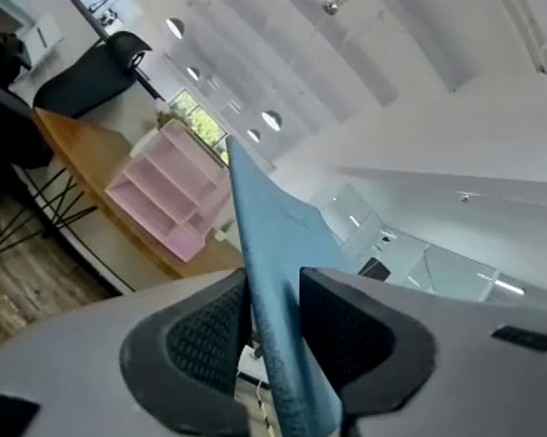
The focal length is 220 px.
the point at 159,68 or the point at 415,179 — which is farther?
the point at 159,68

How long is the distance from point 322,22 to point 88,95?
3.443 metres

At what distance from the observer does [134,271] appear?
3.936 feet

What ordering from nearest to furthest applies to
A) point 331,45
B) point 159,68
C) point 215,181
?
point 215,181 < point 331,45 < point 159,68

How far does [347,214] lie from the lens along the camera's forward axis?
4.232m

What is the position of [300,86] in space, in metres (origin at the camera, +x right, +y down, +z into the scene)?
(0.570, -2.764, 4.137)

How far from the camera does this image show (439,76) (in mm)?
1911

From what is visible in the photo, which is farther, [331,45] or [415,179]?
[331,45]

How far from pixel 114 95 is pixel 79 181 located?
514mm

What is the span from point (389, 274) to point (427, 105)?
2188mm

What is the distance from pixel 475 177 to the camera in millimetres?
1317

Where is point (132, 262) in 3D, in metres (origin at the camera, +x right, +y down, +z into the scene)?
(-0.787, 0.282, 1.186)

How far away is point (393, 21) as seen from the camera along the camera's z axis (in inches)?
67.73

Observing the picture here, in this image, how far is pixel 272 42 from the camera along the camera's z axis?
348.2 cm

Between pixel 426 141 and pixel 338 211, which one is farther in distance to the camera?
pixel 338 211

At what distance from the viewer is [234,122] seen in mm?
6808

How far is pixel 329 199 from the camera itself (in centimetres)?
404.8

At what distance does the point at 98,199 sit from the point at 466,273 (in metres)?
3.930

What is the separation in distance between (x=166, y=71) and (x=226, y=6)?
3.449 meters

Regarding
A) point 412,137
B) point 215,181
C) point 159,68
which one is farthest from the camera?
point 159,68

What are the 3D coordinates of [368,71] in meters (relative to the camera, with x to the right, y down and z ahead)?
(1.526, -2.246, 2.834)

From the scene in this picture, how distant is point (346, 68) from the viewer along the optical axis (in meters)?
3.064

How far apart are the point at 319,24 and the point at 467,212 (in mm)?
3617
